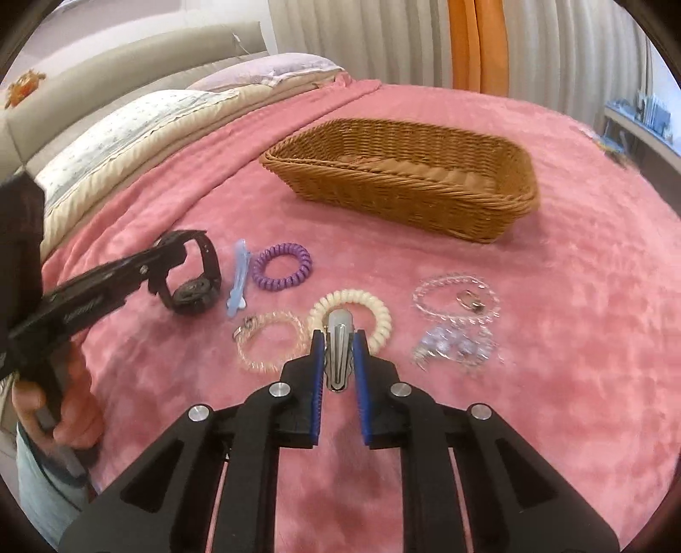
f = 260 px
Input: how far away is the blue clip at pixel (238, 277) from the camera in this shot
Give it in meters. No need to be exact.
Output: 0.22 meters or so.
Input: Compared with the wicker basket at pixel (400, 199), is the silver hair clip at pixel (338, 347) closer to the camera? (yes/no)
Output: yes
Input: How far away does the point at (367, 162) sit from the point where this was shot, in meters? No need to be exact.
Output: Estimated at 0.34 meters.
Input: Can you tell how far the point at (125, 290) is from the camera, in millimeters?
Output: The camera is 123 millimeters from the point at (125, 290).
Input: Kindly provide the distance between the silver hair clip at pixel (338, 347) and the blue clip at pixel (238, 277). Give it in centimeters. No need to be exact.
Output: About 14 centimeters.
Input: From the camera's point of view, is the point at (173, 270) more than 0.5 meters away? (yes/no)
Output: no
